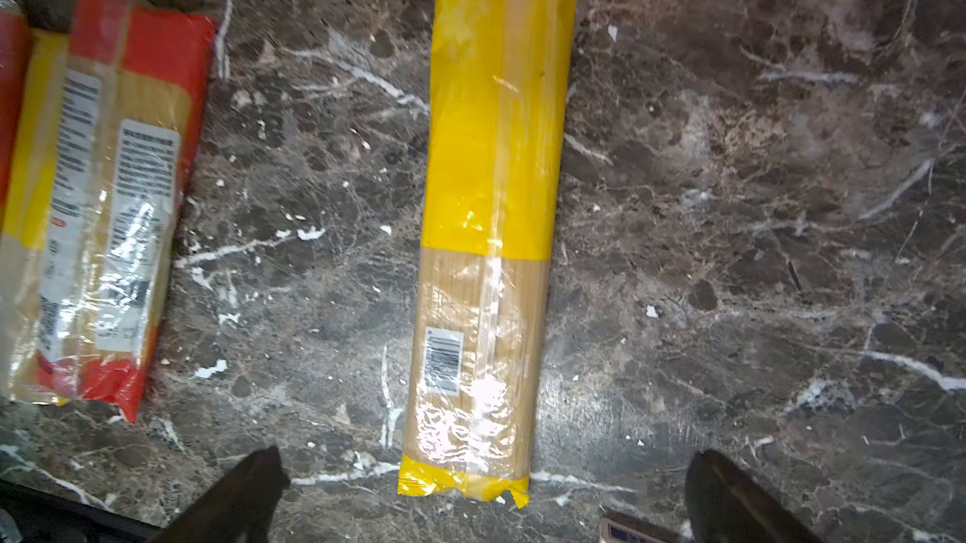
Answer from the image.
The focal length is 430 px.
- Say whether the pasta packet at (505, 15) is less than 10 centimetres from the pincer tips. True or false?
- False
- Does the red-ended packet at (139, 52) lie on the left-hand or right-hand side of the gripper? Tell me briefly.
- To grasp the red-ended packet at (139, 52), the jaws have to slide left.
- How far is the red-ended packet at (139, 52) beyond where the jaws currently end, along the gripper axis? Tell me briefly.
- To be level with the red-ended packet at (139, 52), the gripper must still advance 0.228 metres.
